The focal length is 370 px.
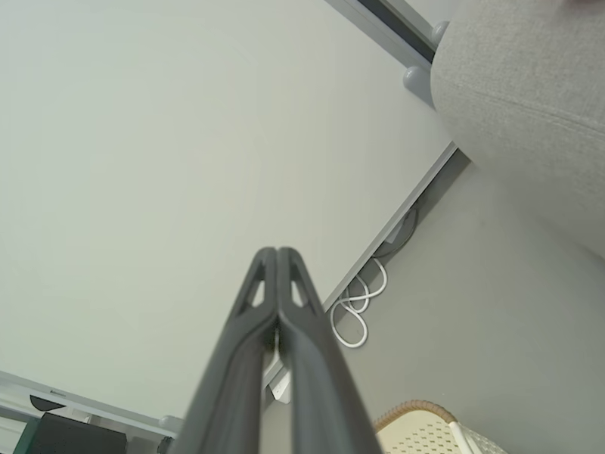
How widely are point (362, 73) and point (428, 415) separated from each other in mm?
525

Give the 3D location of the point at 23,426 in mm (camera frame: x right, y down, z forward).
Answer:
(-1338, 954, 1623)

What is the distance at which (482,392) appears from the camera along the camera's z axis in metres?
0.535

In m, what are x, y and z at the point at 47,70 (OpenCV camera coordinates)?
(-0.387, -0.237, 0.537)

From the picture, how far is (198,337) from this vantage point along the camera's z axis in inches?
31.62

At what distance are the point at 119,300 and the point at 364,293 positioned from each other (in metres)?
0.530

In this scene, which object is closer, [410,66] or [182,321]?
[410,66]

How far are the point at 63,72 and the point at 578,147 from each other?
0.642 m

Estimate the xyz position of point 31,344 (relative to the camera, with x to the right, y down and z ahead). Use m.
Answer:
(-0.570, 0.247, 0.726)

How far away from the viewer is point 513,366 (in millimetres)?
518

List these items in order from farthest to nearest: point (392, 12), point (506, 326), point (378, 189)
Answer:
point (378, 189) → point (392, 12) → point (506, 326)

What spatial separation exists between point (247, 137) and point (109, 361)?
22.78 inches

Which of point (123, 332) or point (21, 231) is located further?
point (123, 332)

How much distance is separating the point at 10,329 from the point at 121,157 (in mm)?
446

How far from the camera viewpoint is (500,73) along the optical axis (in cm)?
29.1

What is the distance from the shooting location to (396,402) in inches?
25.36

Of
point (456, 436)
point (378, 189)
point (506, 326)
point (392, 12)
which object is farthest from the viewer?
point (378, 189)

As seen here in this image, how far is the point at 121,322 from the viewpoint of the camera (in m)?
0.748

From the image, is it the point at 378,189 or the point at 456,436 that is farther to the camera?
the point at 378,189

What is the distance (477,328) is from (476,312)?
27 mm

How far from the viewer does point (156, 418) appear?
885 mm

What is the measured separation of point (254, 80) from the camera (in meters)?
0.607

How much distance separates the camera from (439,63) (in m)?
0.394
